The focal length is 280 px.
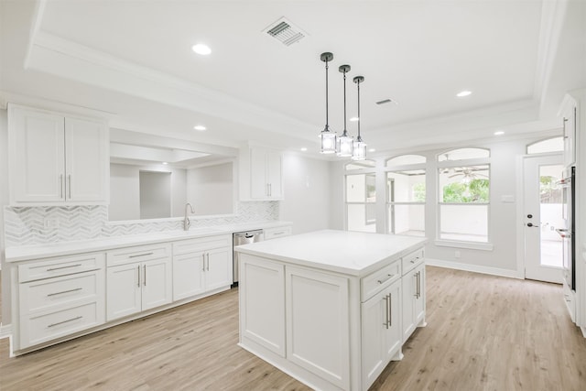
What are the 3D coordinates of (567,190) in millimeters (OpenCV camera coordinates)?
(3073, -62, 3094)

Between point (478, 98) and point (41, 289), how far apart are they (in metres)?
5.23

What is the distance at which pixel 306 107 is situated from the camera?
12.6 ft

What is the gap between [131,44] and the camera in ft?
7.25

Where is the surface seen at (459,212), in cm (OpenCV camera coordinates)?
(319, 33, 530)

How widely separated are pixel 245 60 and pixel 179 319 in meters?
2.89

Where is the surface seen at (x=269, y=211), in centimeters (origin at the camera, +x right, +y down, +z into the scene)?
(-47, 31, 552)

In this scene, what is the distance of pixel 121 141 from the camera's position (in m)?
3.53

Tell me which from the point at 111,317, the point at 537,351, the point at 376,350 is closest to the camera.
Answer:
the point at 376,350

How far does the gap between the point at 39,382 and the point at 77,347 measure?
0.49 meters

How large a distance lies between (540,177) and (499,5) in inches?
148

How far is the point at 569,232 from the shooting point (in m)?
2.95

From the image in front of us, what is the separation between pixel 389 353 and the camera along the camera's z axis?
7.19 feet

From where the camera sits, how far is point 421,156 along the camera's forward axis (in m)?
5.62

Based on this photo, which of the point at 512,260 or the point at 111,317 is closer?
the point at 111,317

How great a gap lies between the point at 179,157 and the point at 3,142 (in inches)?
73.4

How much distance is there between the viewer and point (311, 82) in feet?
9.86

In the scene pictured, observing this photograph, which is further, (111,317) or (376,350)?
(111,317)

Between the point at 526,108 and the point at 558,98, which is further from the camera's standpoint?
the point at 526,108

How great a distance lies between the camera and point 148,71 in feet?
8.60

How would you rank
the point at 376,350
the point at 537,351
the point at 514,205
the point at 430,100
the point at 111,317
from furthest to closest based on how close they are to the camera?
the point at 514,205, the point at 430,100, the point at 111,317, the point at 537,351, the point at 376,350

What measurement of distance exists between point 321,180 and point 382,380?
5.08 metres

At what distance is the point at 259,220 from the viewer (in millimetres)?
5316
